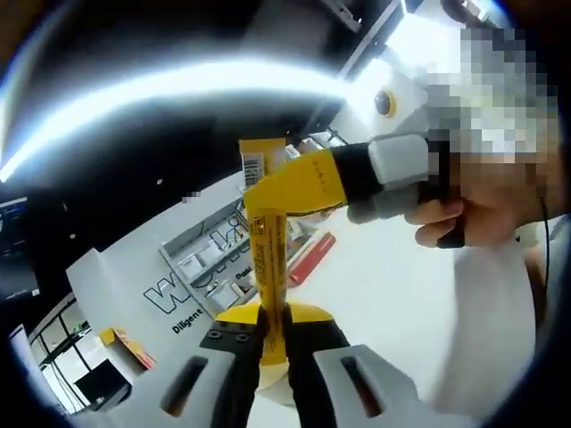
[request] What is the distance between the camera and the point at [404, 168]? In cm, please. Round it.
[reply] Roughly 8 centimetres.
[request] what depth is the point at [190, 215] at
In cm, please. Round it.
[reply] Roughly 288 centimetres.
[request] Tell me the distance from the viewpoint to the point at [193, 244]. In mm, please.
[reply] Roughly 2658 millimetres.
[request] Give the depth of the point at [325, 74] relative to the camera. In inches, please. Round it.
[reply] Roughly 121 inches.
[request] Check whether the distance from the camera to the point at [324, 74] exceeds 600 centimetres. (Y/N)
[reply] N.
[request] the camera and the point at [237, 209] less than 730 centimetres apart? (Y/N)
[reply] Y.
